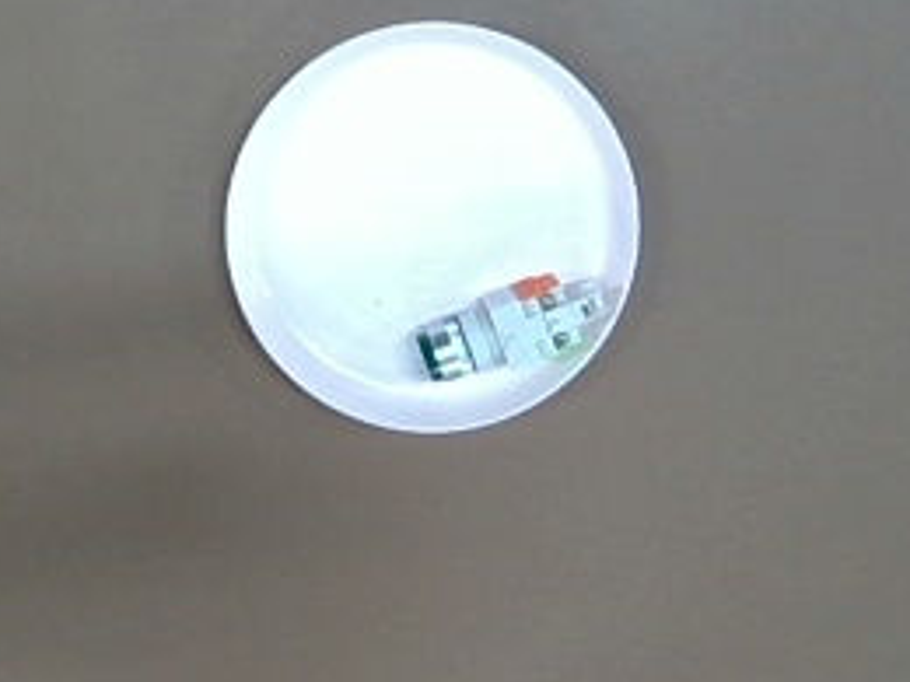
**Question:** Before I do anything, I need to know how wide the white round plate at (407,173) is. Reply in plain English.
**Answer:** My estimate is 185 mm.

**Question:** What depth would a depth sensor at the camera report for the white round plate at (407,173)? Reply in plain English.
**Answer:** Close to 618 mm.

